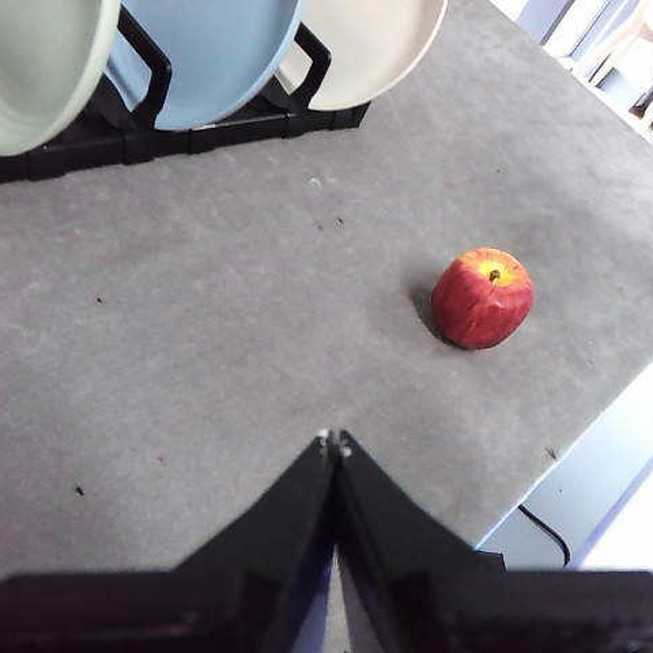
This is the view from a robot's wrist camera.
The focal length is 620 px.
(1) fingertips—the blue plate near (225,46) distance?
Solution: 0.399m away.
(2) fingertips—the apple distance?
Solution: 0.321m away.
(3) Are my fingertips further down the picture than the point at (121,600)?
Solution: No.
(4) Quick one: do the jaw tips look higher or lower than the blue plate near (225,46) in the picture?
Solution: In the picture, the jaw tips appear lower than the blue plate near (225,46).
